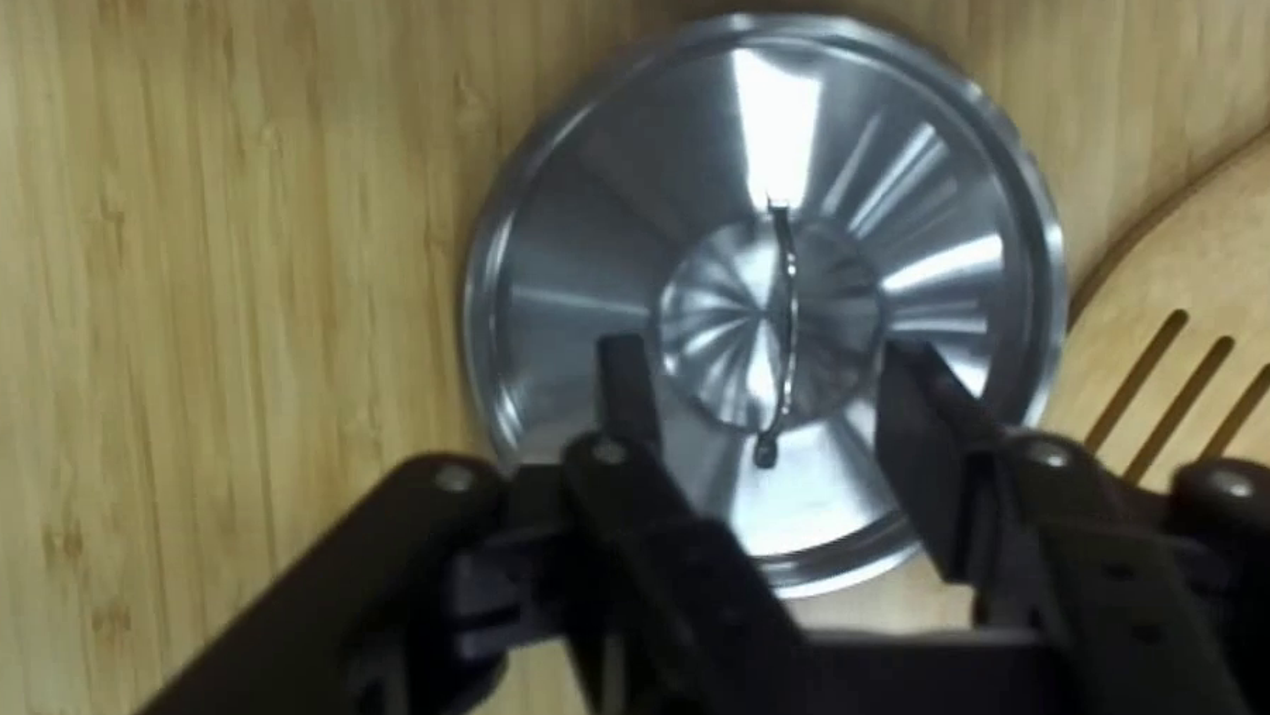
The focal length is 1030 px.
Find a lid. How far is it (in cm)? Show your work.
Location: (574, 231)
Opposite edges: (509, 159), (1042, 411)
Size in pixels = sqrt((1042 - 509)**2 + (411 - 159)**2) = 590 px
Physical size ~ 12.0 cm
Depth = focal length * physical size / size in pixels = 1030 * 12.0 / 590 = 20.9 cm
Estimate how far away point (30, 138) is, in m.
0.20
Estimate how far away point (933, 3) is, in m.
0.20
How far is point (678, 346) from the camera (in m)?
0.21
